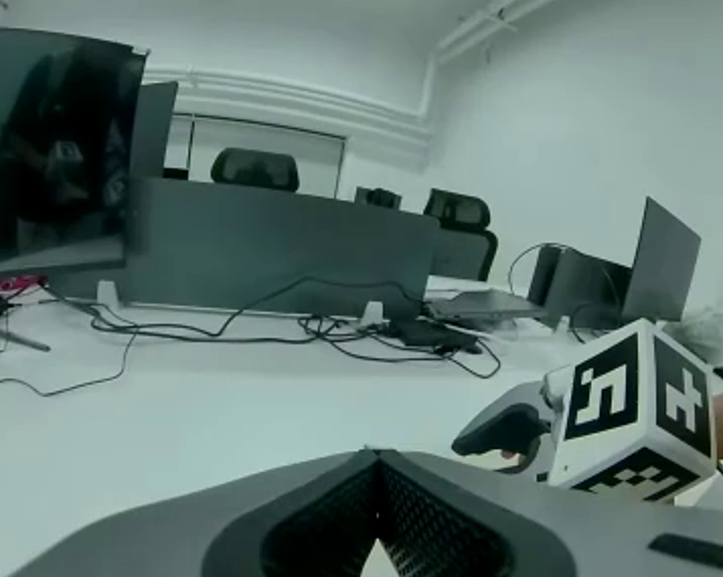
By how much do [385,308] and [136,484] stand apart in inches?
21.52

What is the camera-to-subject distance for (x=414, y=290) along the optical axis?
2.221 ft

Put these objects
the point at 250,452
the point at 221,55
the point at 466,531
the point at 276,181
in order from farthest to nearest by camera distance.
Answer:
the point at 221,55 → the point at 276,181 → the point at 250,452 → the point at 466,531

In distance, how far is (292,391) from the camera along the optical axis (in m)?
0.398

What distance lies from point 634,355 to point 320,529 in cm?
16.1

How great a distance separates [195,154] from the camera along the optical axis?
123.41 inches

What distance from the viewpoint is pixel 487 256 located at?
1.519m

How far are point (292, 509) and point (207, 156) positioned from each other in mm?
3905

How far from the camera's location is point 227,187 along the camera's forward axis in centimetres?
51.9

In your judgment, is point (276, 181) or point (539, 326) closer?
point (539, 326)

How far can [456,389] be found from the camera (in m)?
0.467

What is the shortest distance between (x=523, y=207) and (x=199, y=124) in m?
3.470

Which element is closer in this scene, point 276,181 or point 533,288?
point 533,288

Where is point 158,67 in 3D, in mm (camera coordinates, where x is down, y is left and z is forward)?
(-2087, 1912, 2229)

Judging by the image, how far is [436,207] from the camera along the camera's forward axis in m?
1.451

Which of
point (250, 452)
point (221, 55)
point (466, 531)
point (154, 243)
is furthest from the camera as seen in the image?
point (221, 55)

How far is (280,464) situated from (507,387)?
0.402 m

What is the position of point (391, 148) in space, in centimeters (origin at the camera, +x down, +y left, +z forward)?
(-171.4, -36.3, 354.3)

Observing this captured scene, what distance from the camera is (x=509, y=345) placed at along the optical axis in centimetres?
68.6

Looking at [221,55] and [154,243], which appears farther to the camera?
[221,55]

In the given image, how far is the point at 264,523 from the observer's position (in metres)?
0.060

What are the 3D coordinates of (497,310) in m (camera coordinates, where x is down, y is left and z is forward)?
(0.048, -0.296, 0.629)

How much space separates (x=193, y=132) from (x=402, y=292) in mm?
3607
